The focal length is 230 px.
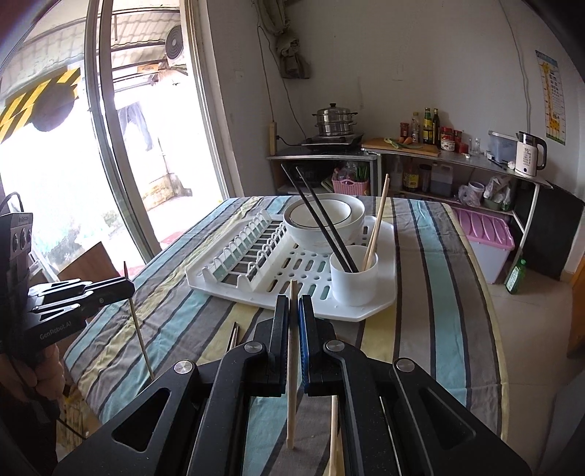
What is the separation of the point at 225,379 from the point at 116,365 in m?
0.369

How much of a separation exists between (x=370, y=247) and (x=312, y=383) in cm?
26.3

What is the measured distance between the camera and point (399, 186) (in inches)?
54.97

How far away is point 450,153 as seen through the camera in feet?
3.249

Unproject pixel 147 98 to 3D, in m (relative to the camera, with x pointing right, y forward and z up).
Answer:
(-1.866, 2.015, 1.921)

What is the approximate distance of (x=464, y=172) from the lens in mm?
1162

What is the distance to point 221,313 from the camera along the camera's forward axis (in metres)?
0.342

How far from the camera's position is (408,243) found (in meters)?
0.416

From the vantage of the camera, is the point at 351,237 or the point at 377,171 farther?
the point at 377,171

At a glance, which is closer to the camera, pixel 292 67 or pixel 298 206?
pixel 298 206

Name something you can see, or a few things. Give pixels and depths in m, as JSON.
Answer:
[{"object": "pink bin", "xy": [482, 238], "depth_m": 0.915}]

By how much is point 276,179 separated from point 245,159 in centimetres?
32.4

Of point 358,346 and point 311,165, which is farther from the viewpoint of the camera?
point 311,165

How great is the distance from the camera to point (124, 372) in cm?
24.2

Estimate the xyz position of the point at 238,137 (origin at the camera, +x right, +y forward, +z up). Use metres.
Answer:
(-0.312, 1.224, 0.652)

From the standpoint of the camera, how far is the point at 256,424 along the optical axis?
18.9 cm

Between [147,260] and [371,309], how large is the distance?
1154 millimetres

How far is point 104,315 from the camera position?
355 mm
